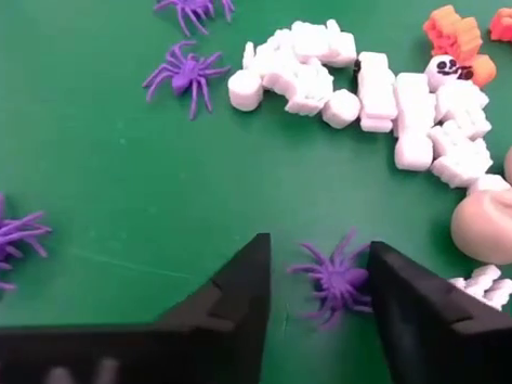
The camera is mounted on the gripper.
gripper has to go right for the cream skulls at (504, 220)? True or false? True
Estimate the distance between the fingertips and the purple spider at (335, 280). 9 mm in a straight line.
